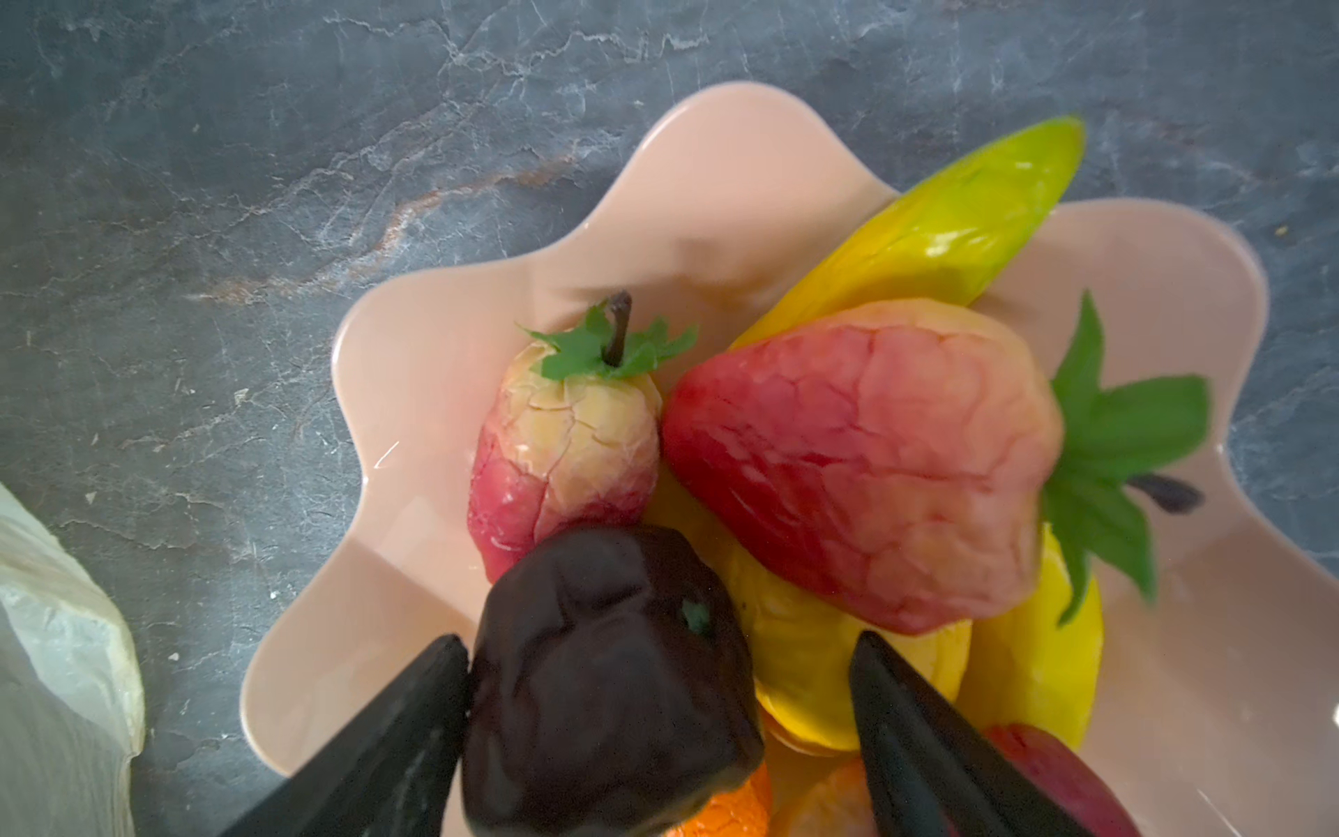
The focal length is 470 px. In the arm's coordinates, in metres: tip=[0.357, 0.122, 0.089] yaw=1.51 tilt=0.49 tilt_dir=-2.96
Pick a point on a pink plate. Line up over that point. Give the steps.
Pink plate: pixel (741, 193)
Where the gripper would land: (661, 674)
Error right in the image ≈ 0.017 m
Error up in the image ≈ 0.104 m
Image right, in the arm's axes = (cos(yaw), sin(yaw)) = (cos(1.51), sin(1.51)) = (0.061, 0.998)
Image up, in the arm's axes = (-sin(yaw), cos(yaw)) = (-0.998, 0.061)
Move = error right · image right + error up · image up = 0.017 · (0.061, 0.998) + 0.104 · (-0.998, 0.061) = (-0.103, 0.023) m
Goal = tip + move = (0.357, 0.122) + (-0.103, 0.023) = (0.254, 0.145) m
Distance to move = √((-0.103)² + 0.023²) = 0.106 m
Lined up before the move (within 0.02 m)? 0.106 ≥ 0.02, so no
